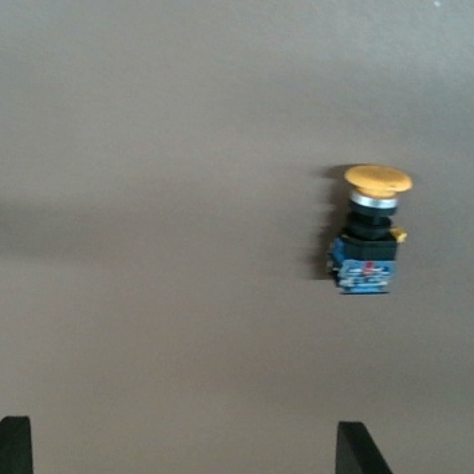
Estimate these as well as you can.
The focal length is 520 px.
To get the tool pointing straight at the button located at (370,230), which way do I go and by how much? Answer in a sentence.
=> Translate 10.3 cm to the right and 6.2 cm up.
